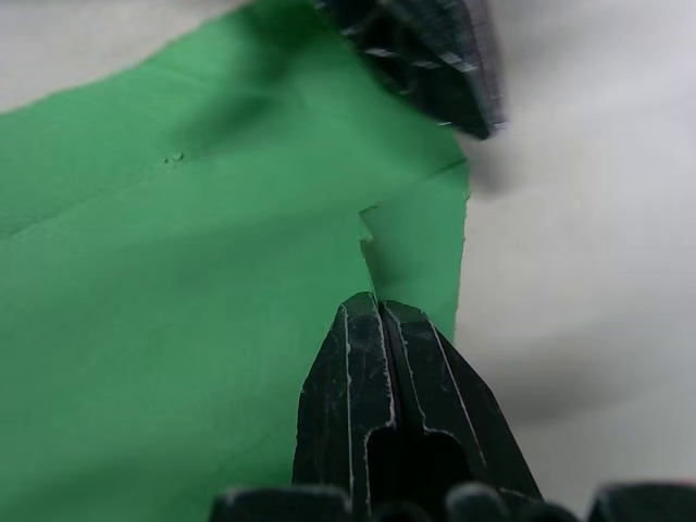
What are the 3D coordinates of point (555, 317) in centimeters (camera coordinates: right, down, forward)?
(5.4, 1.5, 11.0)

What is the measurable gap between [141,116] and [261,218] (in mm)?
50

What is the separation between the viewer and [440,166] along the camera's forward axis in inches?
4.83

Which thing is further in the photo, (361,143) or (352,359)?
(361,143)

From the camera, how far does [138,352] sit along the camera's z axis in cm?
10.6

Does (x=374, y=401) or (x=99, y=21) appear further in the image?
(x=99, y=21)

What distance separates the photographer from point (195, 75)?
12.9 cm

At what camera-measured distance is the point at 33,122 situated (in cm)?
12.5

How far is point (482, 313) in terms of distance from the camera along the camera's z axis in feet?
0.358

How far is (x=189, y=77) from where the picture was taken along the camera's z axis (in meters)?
0.129

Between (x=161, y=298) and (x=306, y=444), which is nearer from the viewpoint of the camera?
(x=306, y=444)

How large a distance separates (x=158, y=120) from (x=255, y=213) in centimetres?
4.3

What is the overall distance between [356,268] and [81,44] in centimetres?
10.8

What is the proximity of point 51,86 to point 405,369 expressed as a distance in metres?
0.133

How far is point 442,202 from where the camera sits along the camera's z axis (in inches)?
4.73

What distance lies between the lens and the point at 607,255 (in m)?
0.118

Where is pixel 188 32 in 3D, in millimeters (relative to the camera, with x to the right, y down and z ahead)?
(-49, -69, 129)

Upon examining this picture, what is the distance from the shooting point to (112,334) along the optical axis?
10.7 centimetres

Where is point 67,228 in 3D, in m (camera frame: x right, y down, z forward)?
(-0.078, -0.008, 0.117)

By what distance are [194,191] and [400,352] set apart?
79 mm

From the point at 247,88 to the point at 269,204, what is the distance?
0.128 ft
